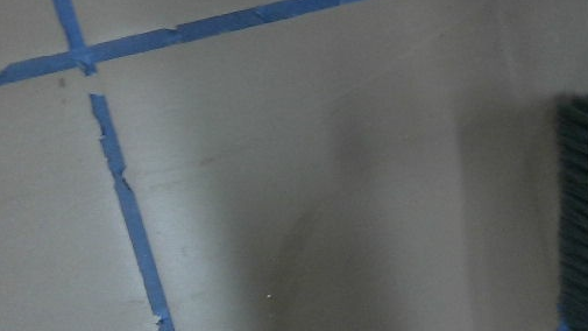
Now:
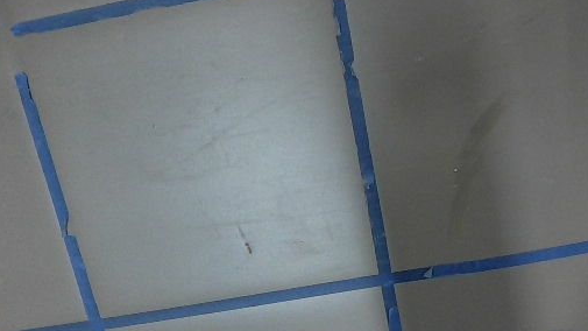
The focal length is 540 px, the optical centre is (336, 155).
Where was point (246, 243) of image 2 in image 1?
out of view
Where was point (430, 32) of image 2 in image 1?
[216, 130]
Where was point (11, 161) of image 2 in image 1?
out of view
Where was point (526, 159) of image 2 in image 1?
[352, 275]
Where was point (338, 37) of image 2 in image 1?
[101, 142]
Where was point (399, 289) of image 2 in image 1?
out of view
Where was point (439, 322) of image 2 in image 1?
out of view
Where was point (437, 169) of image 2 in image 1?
[244, 296]
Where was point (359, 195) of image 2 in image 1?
out of view
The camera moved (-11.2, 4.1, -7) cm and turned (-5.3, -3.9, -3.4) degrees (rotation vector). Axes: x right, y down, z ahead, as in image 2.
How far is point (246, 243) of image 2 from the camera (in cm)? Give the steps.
Same point in image 1: out of view, so can't triangulate
Estimated depth ≈ 42.2 cm
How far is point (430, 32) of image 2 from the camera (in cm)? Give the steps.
Same point in image 1: (216, 130)
Lens distortion: small
With the camera's turn undone = (216, 130) rotated by (5.3, 3.9, 3.4) degrees = (256, 74)
Parallax in x = 256 − 430 = -174 px
Pixels from centre = 256 − 336 = -80 px
Depth = (focal length × move right − pixels from centre × move ahead) / parallax = (540 × (-11.2) − (-80) × (-7)) / (-174) = (-6048 − 560) / (-174) = -6608 / (-174) = 38.0 cm
